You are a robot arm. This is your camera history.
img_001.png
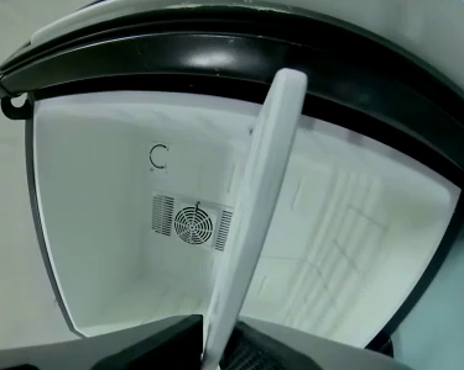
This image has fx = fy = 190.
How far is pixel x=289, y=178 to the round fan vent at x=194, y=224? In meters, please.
About 0.194m
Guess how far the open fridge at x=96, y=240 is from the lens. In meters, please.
About 0.252m
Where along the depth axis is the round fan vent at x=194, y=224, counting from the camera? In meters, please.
About 0.352m
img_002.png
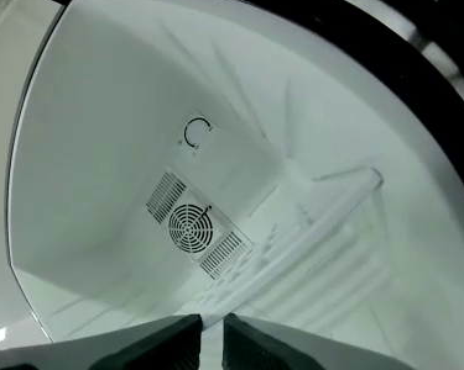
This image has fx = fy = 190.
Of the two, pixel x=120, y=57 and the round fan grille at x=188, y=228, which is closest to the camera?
Pixel x=120, y=57
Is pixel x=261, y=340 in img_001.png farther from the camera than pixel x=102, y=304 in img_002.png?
No
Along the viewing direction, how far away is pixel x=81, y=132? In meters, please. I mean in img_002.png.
About 0.170m
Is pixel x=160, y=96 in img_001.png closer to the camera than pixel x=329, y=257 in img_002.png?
Yes
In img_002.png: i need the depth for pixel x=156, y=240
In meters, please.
About 0.305m
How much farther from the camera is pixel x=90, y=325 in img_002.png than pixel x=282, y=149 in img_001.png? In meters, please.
0.110m
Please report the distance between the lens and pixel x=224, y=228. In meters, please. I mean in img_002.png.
About 0.267m
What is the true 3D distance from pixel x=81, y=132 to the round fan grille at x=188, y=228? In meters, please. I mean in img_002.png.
About 0.198m
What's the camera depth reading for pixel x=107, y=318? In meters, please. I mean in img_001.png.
About 0.246m
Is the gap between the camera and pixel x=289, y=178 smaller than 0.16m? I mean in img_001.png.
No
